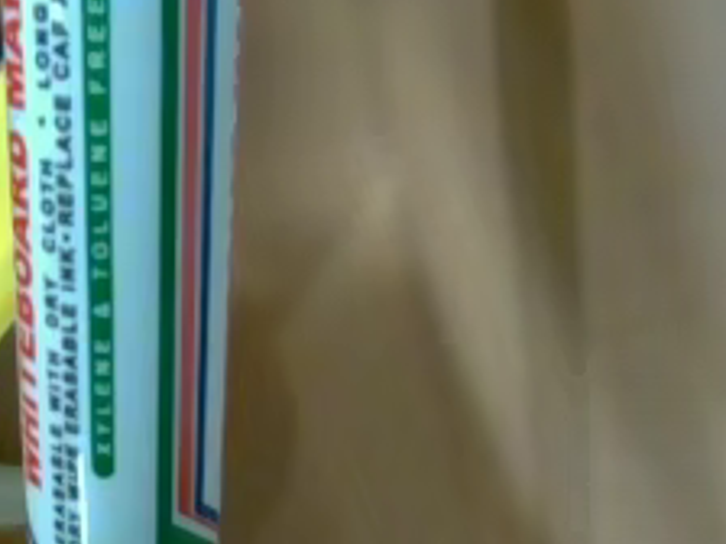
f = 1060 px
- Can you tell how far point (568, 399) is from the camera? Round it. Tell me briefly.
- Close to 19 centimeters.
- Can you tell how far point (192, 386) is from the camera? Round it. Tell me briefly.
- Close to 7 centimeters.
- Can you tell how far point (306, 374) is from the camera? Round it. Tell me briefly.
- Close to 18 centimeters.
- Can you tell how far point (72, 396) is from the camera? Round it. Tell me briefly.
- Close to 7 centimeters.
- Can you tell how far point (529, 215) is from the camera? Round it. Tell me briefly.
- Close to 18 centimeters.
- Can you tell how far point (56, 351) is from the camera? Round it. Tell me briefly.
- Close to 7 centimeters.
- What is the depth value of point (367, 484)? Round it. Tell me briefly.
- Roughly 19 centimeters.
